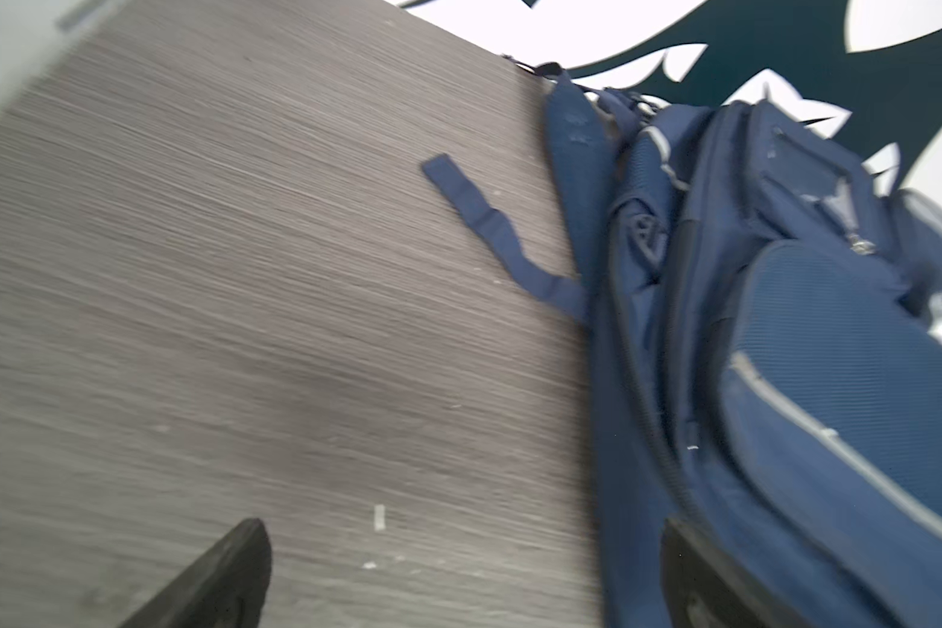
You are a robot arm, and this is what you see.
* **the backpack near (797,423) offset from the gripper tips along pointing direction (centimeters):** 8.8
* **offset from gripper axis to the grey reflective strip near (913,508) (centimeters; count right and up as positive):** (21.1, -7.0)
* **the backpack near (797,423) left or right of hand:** right
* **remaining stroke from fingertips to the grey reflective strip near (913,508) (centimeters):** 6.6
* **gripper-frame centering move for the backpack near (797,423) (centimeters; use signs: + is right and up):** (16.3, -4.1)
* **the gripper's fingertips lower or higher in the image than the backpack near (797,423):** lower
